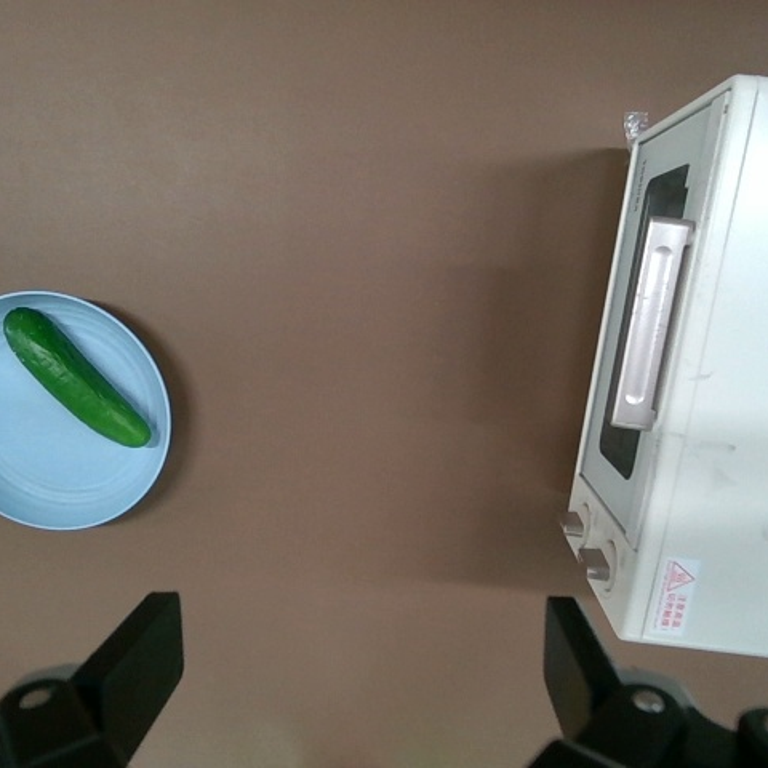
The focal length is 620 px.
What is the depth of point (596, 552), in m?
0.460
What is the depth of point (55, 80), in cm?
53.3
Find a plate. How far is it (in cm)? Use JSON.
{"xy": [31, 463], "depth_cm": 58.7}
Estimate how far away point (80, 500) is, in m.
0.589
